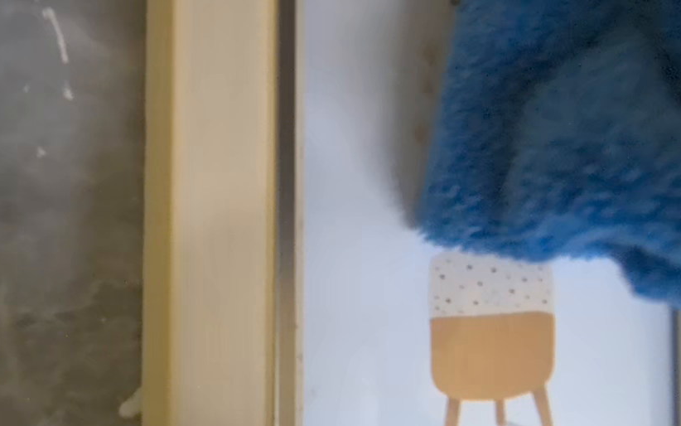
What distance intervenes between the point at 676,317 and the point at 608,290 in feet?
0.068

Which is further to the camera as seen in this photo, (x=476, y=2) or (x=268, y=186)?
(x=476, y=2)

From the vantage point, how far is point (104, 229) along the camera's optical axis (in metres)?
0.083

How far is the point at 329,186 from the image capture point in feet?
0.340

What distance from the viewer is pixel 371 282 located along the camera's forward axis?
10.8 centimetres

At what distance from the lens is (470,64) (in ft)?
0.367

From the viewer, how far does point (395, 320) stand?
11.0 cm

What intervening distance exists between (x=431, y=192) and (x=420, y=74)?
2.1 cm

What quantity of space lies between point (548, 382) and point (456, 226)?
39 millimetres

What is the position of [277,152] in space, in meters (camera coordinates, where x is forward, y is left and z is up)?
(0.089, 0.011, 0.009)

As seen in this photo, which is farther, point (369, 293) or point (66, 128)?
point (369, 293)

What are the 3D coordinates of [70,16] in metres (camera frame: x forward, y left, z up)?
(0.083, 0.043, 0.030)

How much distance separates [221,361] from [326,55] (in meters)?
0.055

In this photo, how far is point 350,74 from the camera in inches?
4.18

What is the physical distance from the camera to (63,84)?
8.1cm

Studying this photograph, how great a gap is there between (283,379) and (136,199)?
1.42 inches

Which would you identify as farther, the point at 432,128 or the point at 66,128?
the point at 432,128

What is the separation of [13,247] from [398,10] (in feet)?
0.263

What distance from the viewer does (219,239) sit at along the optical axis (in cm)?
8.2

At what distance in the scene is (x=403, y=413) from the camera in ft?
0.361

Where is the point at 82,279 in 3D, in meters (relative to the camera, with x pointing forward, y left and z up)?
(0.081, 0.041, -0.010)
